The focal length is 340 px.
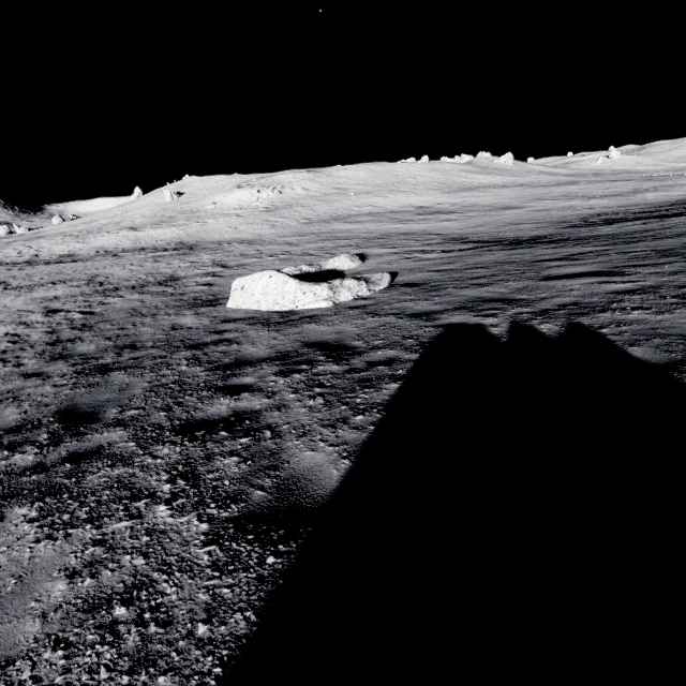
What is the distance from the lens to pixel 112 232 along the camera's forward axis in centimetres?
4912

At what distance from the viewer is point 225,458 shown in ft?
11.8

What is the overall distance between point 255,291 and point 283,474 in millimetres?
8800

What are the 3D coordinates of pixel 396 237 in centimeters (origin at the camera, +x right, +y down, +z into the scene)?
(395, -785, 2552)

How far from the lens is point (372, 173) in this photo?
6600cm

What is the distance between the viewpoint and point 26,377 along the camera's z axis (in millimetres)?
7621

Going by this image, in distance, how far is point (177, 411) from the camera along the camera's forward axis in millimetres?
4906

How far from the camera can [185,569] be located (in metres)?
2.38

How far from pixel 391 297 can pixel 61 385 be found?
7864 mm

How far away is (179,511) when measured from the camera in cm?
295

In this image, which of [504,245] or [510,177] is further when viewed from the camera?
[510,177]

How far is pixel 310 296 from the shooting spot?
405 inches

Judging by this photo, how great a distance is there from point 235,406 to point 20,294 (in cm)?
2200

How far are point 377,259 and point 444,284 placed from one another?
795cm

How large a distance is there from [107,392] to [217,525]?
457 centimetres

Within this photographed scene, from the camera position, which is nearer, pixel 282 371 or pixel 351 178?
pixel 282 371

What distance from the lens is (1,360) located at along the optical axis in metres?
9.38

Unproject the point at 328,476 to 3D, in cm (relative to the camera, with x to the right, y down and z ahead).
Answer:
(-13, 119, 306)

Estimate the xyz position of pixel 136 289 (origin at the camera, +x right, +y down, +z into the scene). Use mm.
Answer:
(-10302, -2649, 17125)

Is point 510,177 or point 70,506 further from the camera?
point 510,177

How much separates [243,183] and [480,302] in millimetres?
67742

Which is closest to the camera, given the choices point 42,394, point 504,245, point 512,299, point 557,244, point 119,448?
point 119,448

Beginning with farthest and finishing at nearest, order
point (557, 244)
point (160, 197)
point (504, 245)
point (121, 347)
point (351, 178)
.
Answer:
point (160, 197) > point (351, 178) > point (504, 245) > point (557, 244) > point (121, 347)
